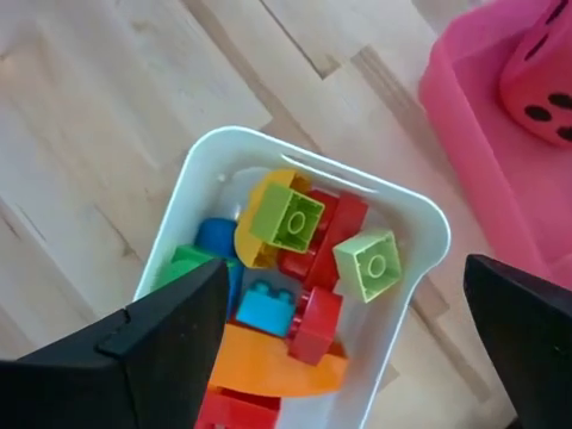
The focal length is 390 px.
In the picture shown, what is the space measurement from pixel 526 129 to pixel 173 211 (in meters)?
0.250

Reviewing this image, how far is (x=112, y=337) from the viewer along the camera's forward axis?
0.217 feet

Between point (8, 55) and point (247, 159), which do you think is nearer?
point (247, 159)

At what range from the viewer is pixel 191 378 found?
3.27 inches

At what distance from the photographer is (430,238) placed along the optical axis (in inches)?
8.21

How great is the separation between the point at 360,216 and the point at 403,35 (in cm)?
14.2

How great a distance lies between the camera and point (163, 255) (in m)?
0.206

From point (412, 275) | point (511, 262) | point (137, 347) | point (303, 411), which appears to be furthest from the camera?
point (303, 411)

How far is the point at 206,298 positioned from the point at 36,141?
248 mm

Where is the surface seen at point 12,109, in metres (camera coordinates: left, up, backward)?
(0.183, 0.071, -0.275)

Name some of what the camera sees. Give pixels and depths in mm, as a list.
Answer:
- white tray [418,216]: 210 mm

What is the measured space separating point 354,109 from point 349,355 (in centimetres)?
17.2

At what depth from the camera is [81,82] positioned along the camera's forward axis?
10.83 inches

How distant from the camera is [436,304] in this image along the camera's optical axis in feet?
0.890

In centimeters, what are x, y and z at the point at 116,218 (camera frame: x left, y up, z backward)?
(11.5, -0.3, -27.4)

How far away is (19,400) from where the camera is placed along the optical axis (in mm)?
43

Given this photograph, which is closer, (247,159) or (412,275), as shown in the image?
(412,275)

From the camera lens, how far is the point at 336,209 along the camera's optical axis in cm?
23.0
